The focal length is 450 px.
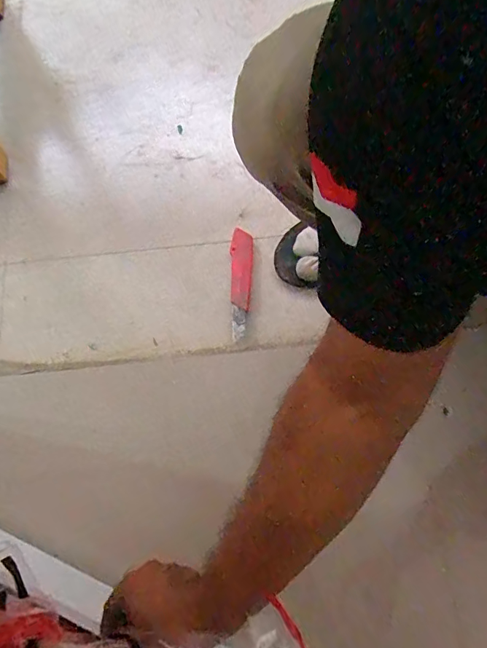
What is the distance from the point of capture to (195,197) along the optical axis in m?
0.711

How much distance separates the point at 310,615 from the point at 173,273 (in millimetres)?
487

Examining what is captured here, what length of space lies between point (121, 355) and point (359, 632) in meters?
0.463

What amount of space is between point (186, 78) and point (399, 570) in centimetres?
82.0

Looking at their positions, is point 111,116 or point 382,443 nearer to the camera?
point 382,443

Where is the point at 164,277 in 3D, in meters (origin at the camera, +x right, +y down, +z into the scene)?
(-0.119, -0.070, 0.672)

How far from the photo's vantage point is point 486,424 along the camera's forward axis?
578mm

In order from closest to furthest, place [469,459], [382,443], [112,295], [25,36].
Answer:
[382,443] → [469,459] → [112,295] → [25,36]

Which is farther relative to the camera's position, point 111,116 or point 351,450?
point 111,116

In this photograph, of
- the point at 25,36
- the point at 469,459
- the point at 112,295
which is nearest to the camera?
the point at 469,459

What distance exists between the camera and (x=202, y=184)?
71.5cm

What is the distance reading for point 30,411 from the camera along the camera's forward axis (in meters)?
0.610

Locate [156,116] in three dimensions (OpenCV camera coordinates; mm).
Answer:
(-146, -349, 749)

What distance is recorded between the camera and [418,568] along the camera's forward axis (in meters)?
0.564

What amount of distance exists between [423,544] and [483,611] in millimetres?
93

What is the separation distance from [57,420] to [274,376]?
305 mm

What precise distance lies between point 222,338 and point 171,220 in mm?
213

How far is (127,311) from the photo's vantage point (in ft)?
2.144

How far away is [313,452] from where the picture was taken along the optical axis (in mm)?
334

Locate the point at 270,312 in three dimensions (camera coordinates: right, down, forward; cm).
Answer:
(3.9, -1.6, 64.2)

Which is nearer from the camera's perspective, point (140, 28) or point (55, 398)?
point (55, 398)

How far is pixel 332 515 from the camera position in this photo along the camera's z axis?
0.337m

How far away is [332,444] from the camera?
0.332m
